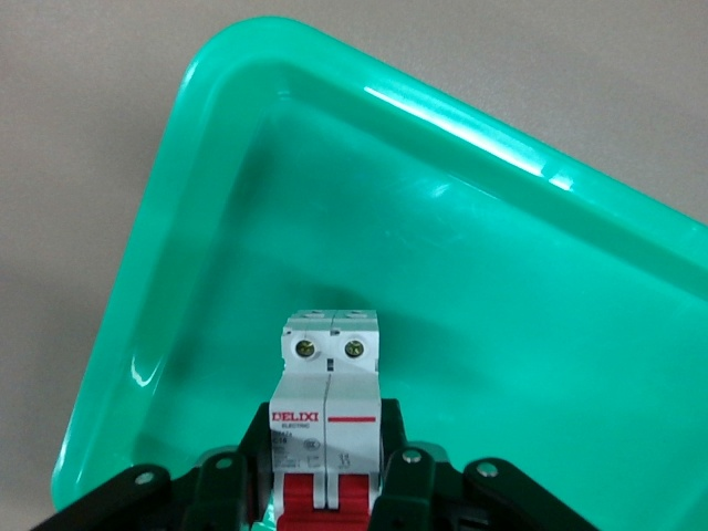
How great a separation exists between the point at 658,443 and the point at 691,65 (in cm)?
17.8

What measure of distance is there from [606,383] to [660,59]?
14.7cm

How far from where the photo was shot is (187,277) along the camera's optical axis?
0.201 m

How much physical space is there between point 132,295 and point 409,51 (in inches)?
6.18

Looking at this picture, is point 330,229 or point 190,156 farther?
point 330,229

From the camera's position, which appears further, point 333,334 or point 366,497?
point 333,334

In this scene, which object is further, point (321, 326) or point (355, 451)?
point (321, 326)

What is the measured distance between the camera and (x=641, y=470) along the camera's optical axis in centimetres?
22.0

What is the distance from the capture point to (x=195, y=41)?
17.9 cm

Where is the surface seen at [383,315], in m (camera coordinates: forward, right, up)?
(0.205, 0.013, -0.023)

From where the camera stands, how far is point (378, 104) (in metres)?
0.160

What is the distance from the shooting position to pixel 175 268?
7.54 inches

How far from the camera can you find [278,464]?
143mm

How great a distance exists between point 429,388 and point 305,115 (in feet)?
0.466

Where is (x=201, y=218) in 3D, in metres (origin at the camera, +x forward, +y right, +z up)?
(0.190, -0.069, 0.022)

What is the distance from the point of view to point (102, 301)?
212mm

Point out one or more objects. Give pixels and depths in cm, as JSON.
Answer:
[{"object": "tray floor", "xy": [465, 288], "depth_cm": 20.0}, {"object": "circuit breaker", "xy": [329, 415], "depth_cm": 14.2}]

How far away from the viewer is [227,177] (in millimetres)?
190
